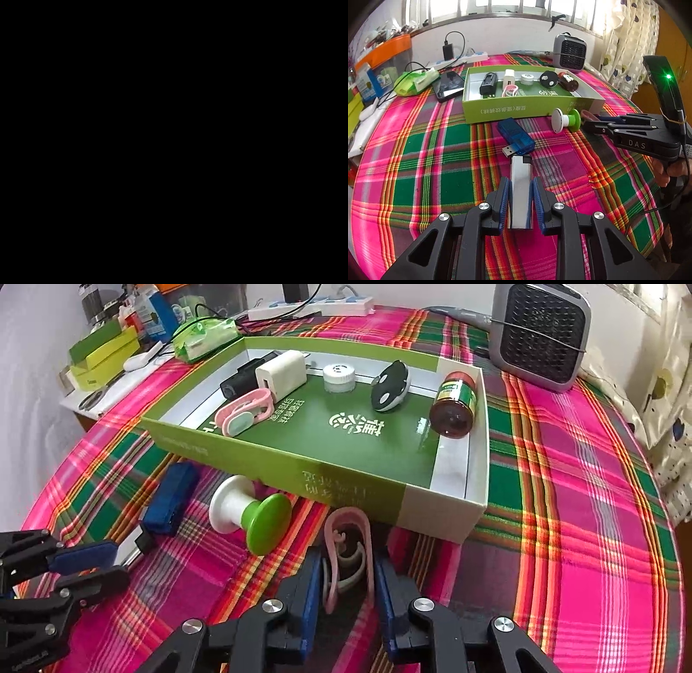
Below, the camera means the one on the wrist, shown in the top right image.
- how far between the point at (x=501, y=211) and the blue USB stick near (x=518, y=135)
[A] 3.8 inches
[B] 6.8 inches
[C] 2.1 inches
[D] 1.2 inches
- A
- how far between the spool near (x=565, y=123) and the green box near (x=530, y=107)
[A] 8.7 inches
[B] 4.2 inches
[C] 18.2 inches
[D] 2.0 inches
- D
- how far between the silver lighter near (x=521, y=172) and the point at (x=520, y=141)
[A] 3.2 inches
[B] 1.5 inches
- B
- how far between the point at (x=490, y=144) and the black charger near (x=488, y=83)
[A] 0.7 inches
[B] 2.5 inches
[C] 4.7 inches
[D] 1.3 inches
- C
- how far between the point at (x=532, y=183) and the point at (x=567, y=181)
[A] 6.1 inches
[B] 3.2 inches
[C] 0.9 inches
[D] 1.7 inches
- D
